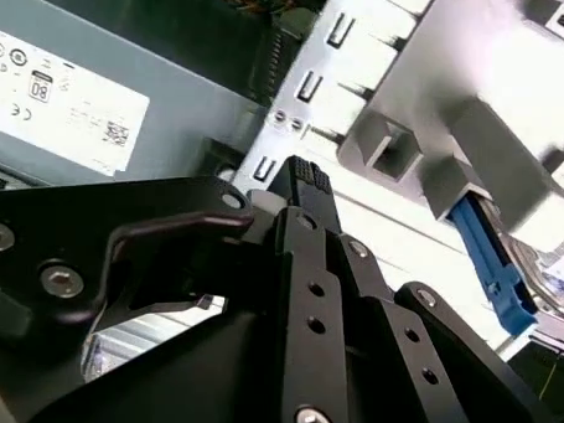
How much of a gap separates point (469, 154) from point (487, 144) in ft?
0.058

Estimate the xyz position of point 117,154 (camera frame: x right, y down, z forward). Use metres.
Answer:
(-0.072, -0.025, 0.212)

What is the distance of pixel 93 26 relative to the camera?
18.5 centimetres

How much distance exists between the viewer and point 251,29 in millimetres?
285

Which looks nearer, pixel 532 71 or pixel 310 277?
pixel 310 277

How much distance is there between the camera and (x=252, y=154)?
194mm

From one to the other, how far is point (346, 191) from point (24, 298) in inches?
13.70

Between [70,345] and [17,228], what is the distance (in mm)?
20

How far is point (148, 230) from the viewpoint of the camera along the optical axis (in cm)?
9.2

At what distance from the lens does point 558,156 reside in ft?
1.196

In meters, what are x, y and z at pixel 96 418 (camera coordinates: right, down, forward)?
(-0.023, 0.026, 0.059)

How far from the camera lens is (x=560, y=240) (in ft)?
0.801

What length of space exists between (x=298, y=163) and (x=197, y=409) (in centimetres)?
10.7

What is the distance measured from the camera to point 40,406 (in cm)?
6.3

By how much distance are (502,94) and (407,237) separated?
0.137 metres

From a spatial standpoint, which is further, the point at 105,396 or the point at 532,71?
the point at 532,71

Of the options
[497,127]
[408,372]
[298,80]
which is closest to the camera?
[408,372]

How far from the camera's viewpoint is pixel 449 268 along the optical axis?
1.441 ft

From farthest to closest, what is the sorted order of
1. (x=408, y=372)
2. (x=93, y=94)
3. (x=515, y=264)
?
(x=515, y=264)
(x=93, y=94)
(x=408, y=372)

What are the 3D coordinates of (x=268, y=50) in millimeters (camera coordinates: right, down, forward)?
(-7, -87, 268)

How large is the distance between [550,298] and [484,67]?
0.162 m

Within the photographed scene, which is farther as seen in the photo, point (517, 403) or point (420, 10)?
point (420, 10)

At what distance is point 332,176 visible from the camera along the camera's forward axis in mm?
394
